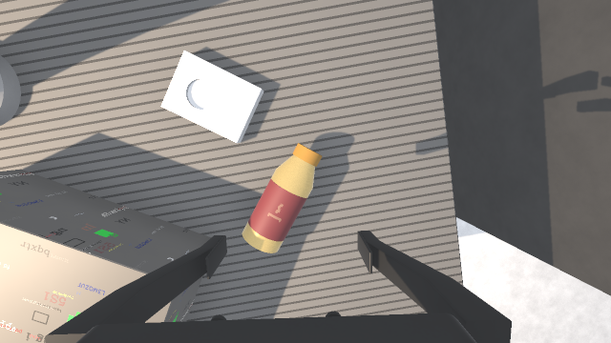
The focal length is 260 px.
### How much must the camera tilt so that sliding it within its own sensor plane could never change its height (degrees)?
7

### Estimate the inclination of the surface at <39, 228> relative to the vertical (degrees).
0

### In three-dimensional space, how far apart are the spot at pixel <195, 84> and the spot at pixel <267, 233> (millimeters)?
178

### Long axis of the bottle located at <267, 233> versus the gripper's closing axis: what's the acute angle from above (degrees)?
60

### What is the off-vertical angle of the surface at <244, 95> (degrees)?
90

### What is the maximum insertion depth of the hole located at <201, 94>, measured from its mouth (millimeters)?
4

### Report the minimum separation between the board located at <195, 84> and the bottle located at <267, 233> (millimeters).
52

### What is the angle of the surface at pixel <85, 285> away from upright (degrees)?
90

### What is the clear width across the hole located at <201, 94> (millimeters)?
32

